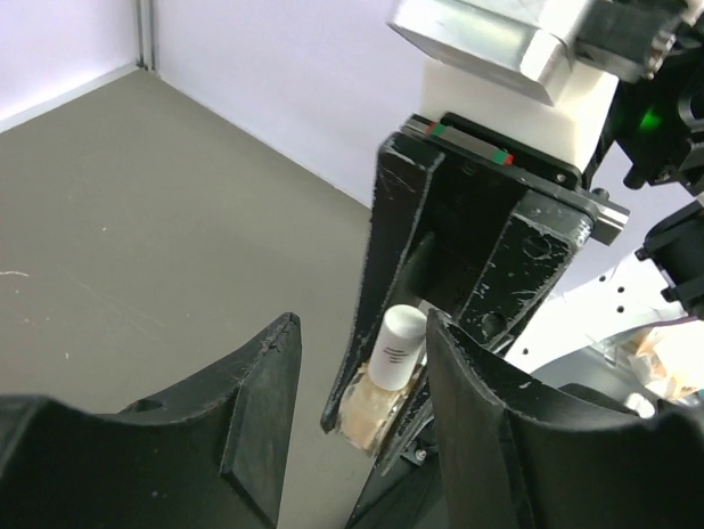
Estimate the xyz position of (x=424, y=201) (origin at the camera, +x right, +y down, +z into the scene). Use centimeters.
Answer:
(2.4, -2.1, 14.6)

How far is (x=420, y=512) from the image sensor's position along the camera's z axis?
0.47 m

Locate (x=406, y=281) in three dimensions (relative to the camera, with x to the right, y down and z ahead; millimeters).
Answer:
(21, 6, 173)

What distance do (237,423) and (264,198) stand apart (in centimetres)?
68.9

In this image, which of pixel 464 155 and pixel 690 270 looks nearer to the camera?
pixel 464 155

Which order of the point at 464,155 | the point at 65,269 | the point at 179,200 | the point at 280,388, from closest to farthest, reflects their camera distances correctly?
the point at 280,388 < the point at 464,155 < the point at 65,269 < the point at 179,200

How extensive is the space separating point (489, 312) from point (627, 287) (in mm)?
352

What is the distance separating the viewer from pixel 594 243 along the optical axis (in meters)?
0.70

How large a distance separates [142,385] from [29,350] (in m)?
0.13

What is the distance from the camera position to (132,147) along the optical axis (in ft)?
2.36

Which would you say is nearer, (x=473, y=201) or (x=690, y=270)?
(x=473, y=201)

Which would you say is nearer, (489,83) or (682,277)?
(489,83)

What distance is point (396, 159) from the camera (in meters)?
0.14

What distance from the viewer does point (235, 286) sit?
631 millimetres

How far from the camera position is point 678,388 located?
71.5cm

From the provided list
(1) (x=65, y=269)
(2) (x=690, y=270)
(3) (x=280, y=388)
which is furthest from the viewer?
(1) (x=65, y=269)

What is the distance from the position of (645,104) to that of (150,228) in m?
0.61

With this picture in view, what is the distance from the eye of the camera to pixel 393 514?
1.538 ft

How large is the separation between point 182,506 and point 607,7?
117 mm

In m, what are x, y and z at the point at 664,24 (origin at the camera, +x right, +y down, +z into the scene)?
(0.061, -0.047, 0.084)

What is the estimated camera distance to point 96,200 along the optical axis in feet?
2.11

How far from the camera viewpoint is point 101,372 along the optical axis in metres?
0.51

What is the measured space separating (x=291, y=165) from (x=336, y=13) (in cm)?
26.2
